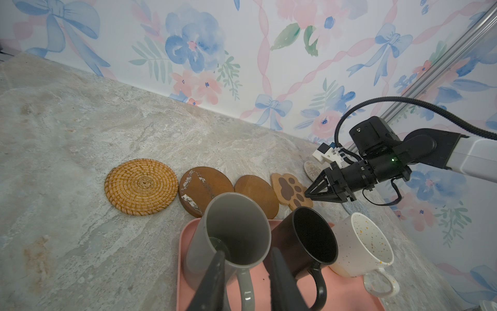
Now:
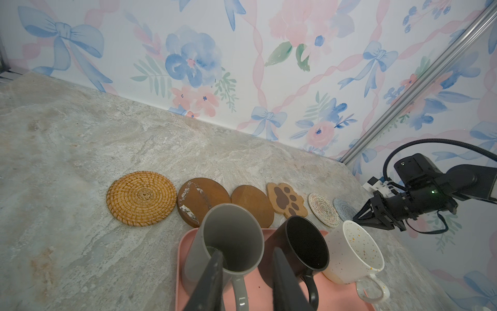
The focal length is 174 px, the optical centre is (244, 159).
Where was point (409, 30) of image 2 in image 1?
[426, 12]
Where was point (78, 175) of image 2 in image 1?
[74, 162]
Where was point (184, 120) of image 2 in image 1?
[186, 107]
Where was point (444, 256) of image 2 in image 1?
[451, 250]
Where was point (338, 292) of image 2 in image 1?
[345, 286]
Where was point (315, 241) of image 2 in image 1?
[323, 233]
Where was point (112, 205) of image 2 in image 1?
[111, 193]
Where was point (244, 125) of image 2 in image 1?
[248, 114]
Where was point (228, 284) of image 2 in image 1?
[232, 277]
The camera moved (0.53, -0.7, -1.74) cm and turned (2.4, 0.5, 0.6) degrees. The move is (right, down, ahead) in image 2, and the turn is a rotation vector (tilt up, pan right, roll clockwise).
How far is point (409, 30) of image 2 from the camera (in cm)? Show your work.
In image 1: (426, 12)
Lens distortion: small, but non-square pixels can throw off triangulation
Depth ≈ 55.2 cm
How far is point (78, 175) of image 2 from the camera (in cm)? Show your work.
In image 1: (74, 162)
Lens distortion: small
Corrected for the turn = (74, 162) rotated by (-2.4, -0.5, -0.6) degrees = (71, 171)
Shift in x = 71 - 78 = -7 px, too small to triangulate
Depth ≈ 28.8 cm
